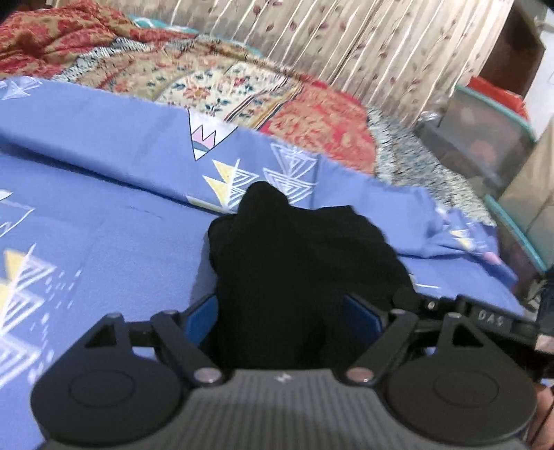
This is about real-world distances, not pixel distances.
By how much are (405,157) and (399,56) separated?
71.6cm

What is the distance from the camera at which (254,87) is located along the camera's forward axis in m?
0.433

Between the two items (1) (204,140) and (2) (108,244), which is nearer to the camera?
(2) (108,244)

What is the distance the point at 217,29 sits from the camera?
2.521 feet

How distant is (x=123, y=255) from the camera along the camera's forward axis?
8.24 inches

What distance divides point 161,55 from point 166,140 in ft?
0.939

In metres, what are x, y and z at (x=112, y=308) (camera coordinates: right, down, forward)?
(-0.139, 0.057, 0.170)

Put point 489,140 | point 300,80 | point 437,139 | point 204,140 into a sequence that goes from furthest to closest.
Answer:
1. point 437,139
2. point 489,140
3. point 300,80
4. point 204,140

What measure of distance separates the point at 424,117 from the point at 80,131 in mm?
1397

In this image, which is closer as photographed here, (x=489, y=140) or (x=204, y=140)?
(x=204, y=140)

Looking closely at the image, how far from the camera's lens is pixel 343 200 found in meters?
0.394

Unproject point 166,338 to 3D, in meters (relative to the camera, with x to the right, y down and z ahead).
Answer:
(-0.038, 0.032, 0.073)

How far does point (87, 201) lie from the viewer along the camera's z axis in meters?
0.227

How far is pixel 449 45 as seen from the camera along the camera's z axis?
81.6 centimetres

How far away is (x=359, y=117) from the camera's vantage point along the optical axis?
65.6cm

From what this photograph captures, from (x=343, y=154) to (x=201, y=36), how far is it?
0.691 meters

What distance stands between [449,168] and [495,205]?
30.3cm

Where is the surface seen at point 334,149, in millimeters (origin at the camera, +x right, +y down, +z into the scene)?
(92, -161, 444)

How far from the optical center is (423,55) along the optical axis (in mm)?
884

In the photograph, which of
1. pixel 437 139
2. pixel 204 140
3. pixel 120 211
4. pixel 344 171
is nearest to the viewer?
pixel 120 211

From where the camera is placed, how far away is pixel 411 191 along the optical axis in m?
0.469

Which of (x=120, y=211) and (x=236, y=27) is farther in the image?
(x=236, y=27)

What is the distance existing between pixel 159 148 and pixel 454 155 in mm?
1106
